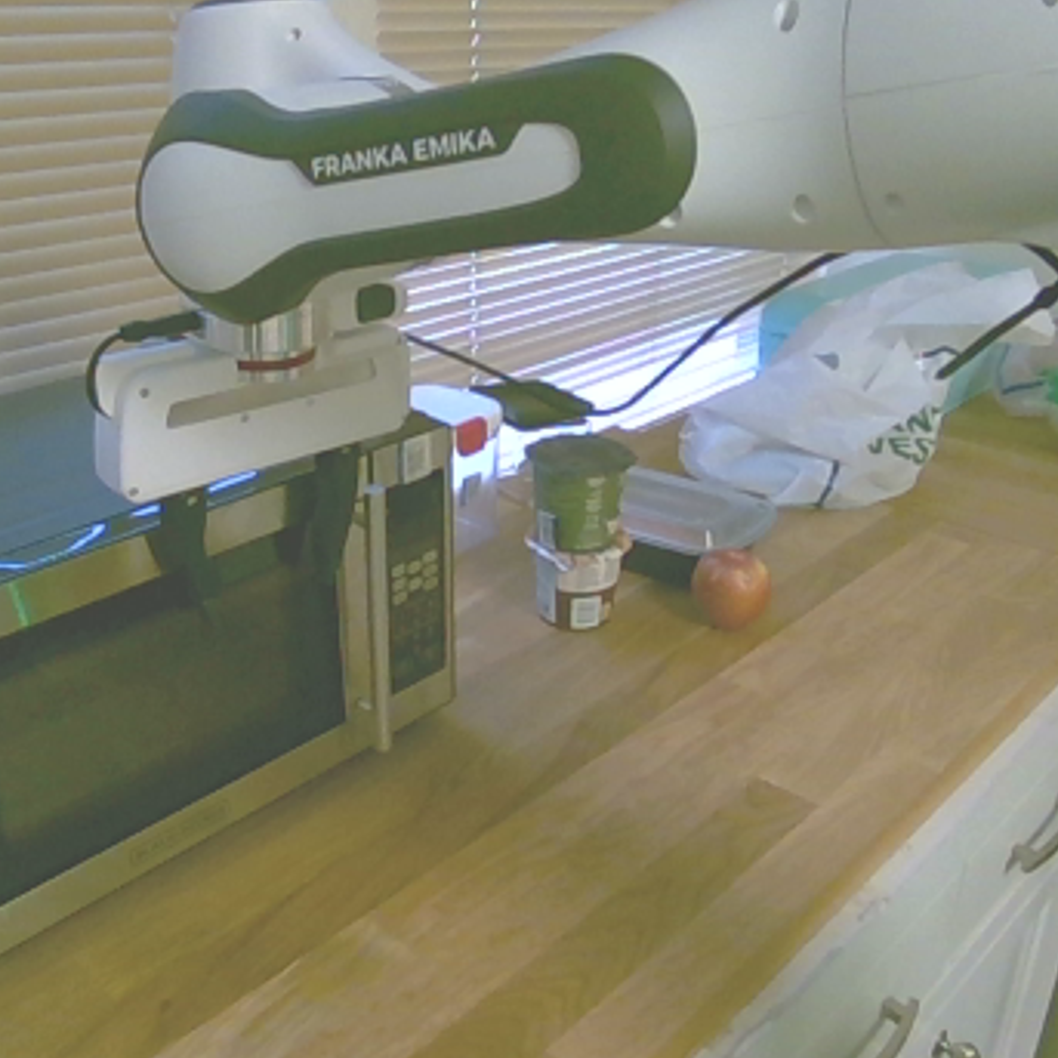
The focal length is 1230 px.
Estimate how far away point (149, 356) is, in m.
0.66
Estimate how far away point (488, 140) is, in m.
0.44
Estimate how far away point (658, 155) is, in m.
0.42
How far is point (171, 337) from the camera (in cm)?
66.4
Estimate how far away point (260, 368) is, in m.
0.68
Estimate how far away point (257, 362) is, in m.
0.68
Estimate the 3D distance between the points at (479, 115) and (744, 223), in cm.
10.3
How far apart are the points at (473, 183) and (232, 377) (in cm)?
26.4
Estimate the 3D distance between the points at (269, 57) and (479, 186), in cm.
20.2
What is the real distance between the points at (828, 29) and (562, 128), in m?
0.09
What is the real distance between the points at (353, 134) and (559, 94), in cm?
8.6
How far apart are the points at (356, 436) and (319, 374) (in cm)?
5.2
